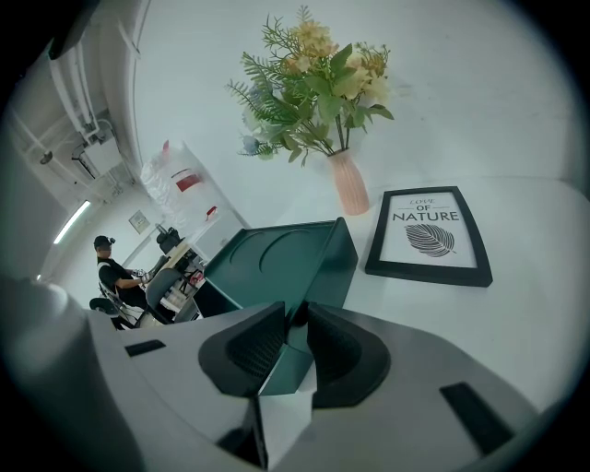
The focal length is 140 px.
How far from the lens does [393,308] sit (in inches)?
4.88

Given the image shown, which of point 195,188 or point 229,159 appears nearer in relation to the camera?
point 229,159

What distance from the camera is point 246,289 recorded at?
0.525ft

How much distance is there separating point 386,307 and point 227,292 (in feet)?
0.66

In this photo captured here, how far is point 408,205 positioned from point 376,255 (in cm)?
12.8

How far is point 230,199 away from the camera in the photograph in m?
0.71

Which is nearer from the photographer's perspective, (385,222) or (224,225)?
(385,222)

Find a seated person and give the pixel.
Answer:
[116, 276]

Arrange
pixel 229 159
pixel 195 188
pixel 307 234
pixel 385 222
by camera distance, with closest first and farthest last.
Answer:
pixel 307 234, pixel 385 222, pixel 229 159, pixel 195 188

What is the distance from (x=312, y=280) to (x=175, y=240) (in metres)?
3.49

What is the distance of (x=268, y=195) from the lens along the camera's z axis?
0.54m

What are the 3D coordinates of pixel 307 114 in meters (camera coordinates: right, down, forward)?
(0.018, -0.178, 0.170)

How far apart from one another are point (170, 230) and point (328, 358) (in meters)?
3.71

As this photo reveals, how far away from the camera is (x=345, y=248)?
158 millimetres

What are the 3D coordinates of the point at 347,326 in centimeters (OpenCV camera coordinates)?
(3.0, 5.3, 6.9)

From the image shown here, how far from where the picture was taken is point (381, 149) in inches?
9.80

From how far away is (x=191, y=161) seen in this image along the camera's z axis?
606mm

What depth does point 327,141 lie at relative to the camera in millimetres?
222
